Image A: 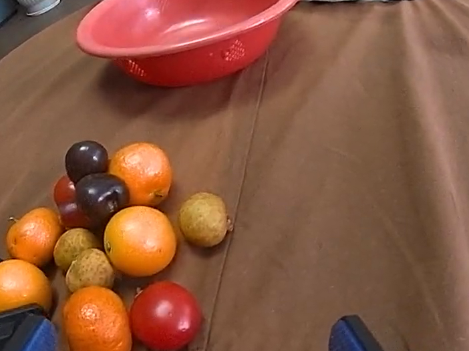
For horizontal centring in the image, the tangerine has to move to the right.
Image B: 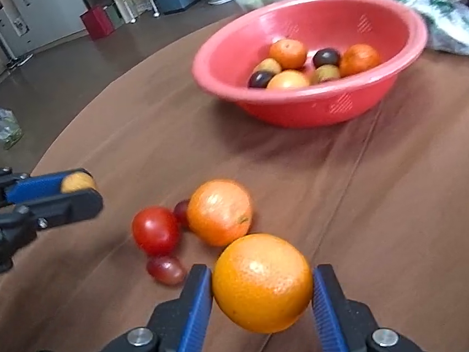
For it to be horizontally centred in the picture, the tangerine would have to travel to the left.
